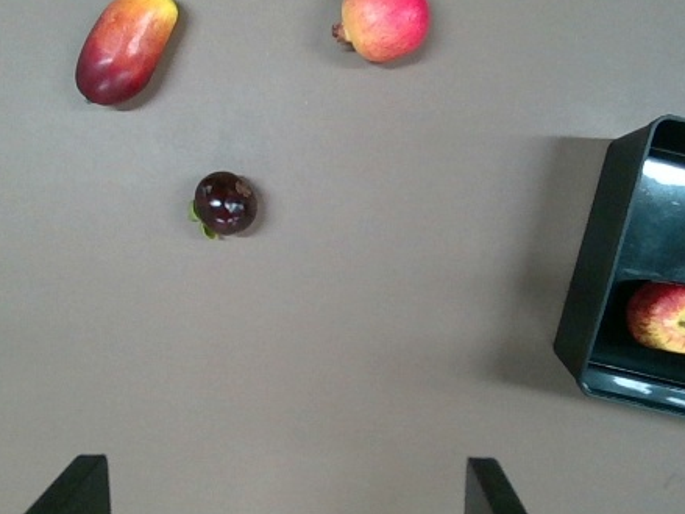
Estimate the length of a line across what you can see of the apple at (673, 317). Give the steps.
Physical size ≈ 6.3 cm
Endpoints: (667, 351), (680, 283)
Size in pixels = √((680 - 667)² + (351 - 283)²) = 69 px
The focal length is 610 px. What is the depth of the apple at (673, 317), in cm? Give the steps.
Distance = focal length · physical size / size in pixels = 610 · 6.3 / 69 = 55.7 cm
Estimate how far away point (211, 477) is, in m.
0.648
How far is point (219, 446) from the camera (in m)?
0.643
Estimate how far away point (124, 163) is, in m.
0.614
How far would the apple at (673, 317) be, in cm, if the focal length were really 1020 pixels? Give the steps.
Distance = focal length · physical size / size in pixels = 1020 · 6.3 / 69 = 93.1 cm
